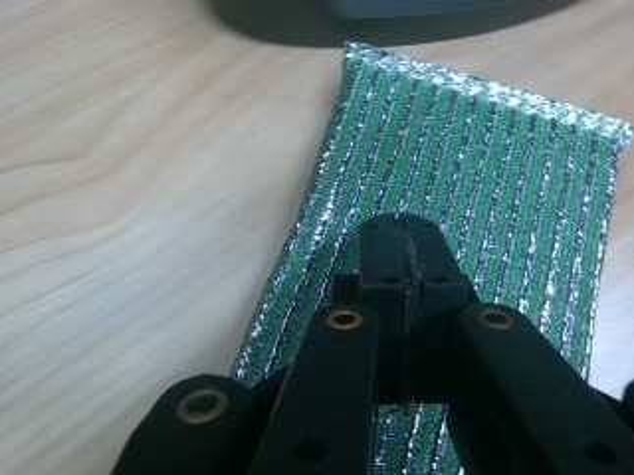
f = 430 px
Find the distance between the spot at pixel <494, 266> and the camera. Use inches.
Looks like 4.5 in.
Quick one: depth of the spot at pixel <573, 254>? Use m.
The camera is 0.123 m from the spot at pixel <573, 254>.
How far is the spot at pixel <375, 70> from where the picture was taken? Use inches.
I'd estimate 5.4 in.
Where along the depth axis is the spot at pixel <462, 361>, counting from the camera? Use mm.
Depth: 70 mm.
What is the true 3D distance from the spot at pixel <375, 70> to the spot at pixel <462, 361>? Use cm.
My estimate is 9.9 cm.
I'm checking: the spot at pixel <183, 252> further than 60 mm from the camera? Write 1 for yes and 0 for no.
1
